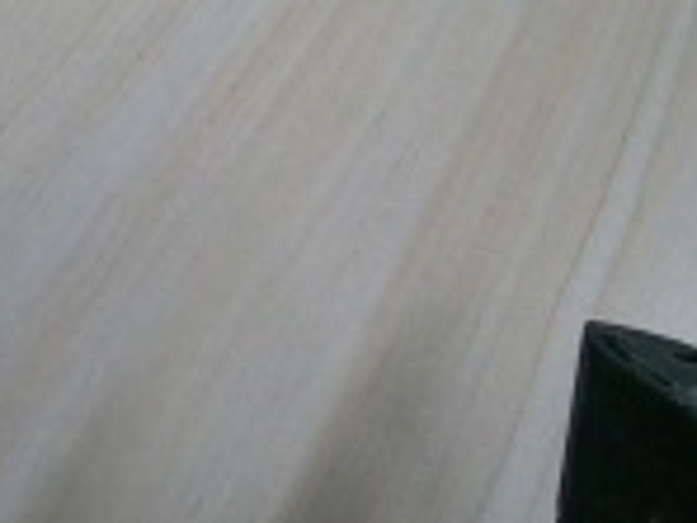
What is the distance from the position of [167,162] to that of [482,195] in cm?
4.5

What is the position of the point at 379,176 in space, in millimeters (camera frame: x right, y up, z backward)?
(4, 12, -150)

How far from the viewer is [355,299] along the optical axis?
0.463 feet

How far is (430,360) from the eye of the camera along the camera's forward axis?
14.0 cm

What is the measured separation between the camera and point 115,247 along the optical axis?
136mm

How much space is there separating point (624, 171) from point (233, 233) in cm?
5.9

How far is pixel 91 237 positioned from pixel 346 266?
35 millimetres

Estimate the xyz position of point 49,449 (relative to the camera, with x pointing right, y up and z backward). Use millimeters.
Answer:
(-37, -24, -123)

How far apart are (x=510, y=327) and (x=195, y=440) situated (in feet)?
0.152

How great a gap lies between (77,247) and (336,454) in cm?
4.4

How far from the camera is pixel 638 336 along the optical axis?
9.8 centimetres

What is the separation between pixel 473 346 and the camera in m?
0.142

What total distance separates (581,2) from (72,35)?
79 millimetres

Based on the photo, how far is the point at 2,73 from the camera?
143mm

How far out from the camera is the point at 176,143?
0.475 ft

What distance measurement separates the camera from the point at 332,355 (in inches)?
5.40

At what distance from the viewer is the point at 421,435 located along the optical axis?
0.135 m

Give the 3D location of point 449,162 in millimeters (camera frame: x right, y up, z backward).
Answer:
(14, 14, -153)
